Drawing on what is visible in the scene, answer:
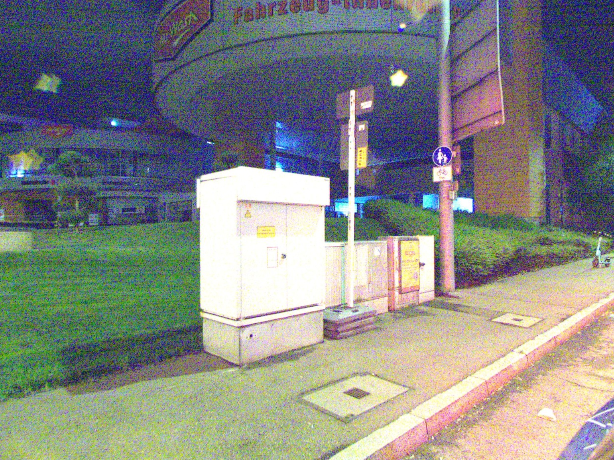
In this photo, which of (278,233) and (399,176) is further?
(399,176)

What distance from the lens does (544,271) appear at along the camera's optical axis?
39.8ft

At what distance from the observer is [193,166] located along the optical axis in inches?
2074

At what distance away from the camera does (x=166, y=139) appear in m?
49.9

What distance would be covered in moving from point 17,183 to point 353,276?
54.4 meters

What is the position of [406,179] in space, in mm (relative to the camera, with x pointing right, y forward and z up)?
(11437, 46352, 5675)

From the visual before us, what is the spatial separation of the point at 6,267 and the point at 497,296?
8.36m

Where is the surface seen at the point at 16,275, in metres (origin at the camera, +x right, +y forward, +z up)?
(-4.06, 5.32, -0.62)

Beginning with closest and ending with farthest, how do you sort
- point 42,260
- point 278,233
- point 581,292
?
1. point 278,233
2. point 42,260
3. point 581,292

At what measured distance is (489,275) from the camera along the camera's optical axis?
10673 mm

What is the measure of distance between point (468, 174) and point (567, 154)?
330 inches

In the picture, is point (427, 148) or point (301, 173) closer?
point (301, 173)

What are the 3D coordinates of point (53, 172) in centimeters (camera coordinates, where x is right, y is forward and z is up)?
(-772, 1158, 169)

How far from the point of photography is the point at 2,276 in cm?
519

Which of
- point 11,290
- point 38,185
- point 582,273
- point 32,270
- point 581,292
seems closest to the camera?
point 11,290

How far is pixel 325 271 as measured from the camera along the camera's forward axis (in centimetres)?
477

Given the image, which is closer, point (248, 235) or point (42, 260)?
point (248, 235)

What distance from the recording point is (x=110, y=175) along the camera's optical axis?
46.7 metres

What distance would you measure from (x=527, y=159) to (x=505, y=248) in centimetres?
1669

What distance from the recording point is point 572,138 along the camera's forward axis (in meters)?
39.5

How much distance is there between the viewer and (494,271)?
36.7ft

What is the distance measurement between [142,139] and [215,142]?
9137 mm

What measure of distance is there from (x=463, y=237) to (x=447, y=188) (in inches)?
1745
